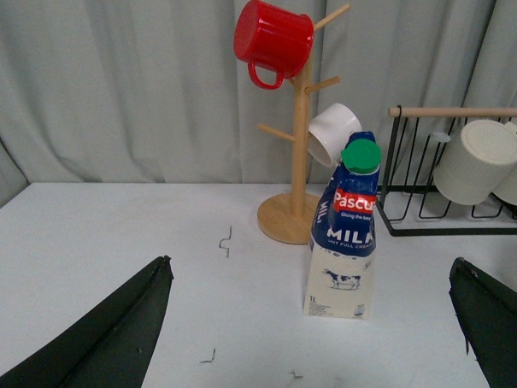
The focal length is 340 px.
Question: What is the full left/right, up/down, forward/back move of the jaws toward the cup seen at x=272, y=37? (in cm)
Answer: 1.0 cm left, 2.8 cm up and 31.5 cm forward.

